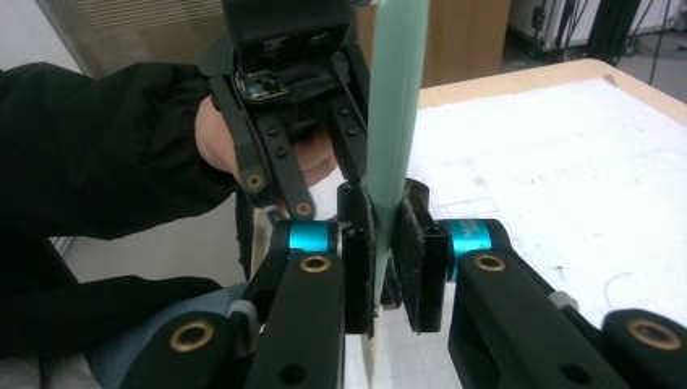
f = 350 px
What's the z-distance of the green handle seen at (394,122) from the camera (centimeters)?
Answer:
8.0 centimeters
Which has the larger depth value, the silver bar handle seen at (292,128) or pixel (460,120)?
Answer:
I can't spot any silver bar handle.
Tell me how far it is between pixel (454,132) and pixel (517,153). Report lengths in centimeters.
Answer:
8.6 centimeters
